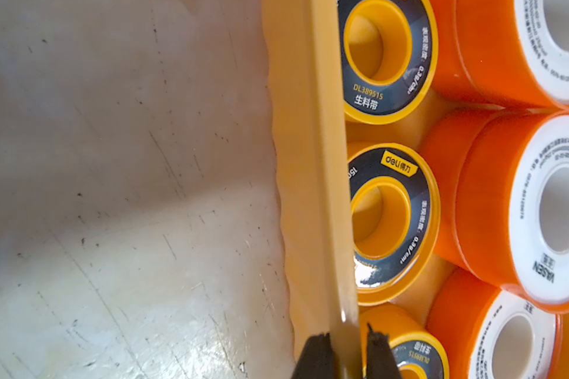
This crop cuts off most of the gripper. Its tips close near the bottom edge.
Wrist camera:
### How far are the tips of the gripper jaws from the orange-rimmed sealing tape at 417,348 (cm)? Digits only.
7.4

